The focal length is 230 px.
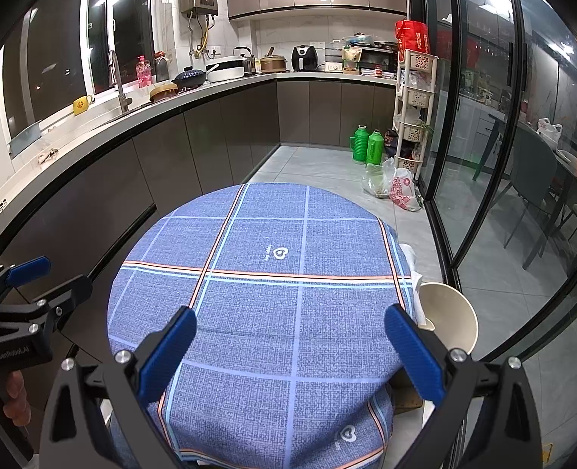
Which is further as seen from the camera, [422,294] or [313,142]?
[313,142]

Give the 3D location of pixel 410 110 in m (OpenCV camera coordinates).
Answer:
(0.925, -0.956, 1.397)

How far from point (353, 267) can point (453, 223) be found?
1123 mm

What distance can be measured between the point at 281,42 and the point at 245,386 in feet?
9.94

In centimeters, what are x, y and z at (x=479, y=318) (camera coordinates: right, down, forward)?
(77.3, 33.5, 65.1)

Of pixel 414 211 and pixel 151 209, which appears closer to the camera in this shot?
pixel 151 209

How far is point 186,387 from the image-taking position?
230mm

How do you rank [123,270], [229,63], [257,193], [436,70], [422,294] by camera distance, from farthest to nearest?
[229,63] → [436,70] → [257,193] → [422,294] → [123,270]

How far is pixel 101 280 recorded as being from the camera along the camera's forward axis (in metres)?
0.65

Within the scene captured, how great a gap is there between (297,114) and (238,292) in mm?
2225

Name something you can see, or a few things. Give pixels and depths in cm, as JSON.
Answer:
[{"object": "paper cup", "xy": [447, 313], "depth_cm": 44.0}, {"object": "cloth-covered tabletop", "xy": [290, 292], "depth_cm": 34.8}]

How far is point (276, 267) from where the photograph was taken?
386 millimetres

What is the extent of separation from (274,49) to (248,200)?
2.64 m

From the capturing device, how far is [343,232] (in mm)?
442

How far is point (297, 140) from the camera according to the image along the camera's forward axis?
2.34 m

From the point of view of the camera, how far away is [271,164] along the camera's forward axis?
6.778 feet

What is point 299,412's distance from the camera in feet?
0.68

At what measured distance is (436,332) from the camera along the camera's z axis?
0.48 metres
